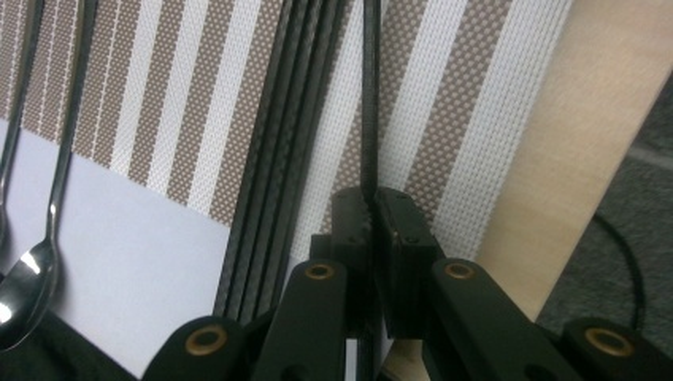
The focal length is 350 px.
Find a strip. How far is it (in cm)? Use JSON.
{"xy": [483, 21], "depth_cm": 9.9}
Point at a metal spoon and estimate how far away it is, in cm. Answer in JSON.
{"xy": [29, 284], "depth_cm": 16.1}
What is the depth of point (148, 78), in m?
0.141
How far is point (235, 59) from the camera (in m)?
0.126
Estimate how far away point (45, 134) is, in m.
0.165
